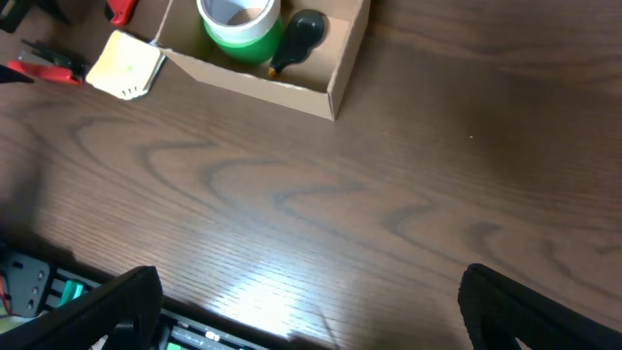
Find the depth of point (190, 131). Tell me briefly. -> The camera is 411 millimeters from point (190, 131).
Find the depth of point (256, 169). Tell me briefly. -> The camera is 394 millimeters from point (256, 169).
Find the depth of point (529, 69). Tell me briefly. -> The camera is 365 millimeters from point (529, 69).
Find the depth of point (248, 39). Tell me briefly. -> The camera is 333 millimeters from point (248, 39).
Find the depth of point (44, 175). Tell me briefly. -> The camera is 432 millimeters from point (44, 175).
